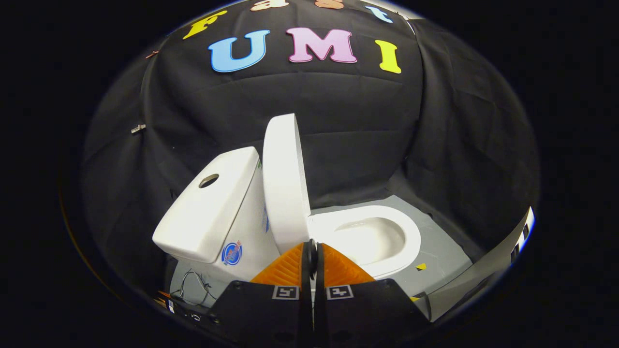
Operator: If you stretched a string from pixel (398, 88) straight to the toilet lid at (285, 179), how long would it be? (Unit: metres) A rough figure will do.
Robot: about 1.02 m
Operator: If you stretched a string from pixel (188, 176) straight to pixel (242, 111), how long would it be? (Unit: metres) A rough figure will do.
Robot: about 0.55 m
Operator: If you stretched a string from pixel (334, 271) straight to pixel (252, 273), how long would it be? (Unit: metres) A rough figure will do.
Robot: about 0.22 m
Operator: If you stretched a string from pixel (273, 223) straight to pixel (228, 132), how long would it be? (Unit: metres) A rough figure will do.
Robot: about 0.73 m
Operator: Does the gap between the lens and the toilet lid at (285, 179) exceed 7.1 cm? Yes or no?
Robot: yes
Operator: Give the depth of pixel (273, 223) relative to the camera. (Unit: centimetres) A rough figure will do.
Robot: about 14 cm
